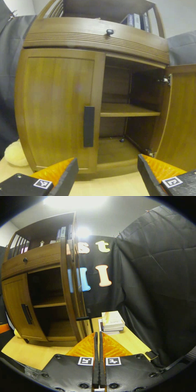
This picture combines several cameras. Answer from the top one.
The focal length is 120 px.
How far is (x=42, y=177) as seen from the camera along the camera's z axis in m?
0.072

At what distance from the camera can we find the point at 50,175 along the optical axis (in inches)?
3.10

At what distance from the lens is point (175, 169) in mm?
69

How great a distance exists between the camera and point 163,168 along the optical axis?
78 millimetres

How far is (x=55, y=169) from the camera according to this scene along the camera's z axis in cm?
9.3

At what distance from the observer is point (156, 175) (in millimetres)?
70

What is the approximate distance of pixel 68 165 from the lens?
10.5 cm
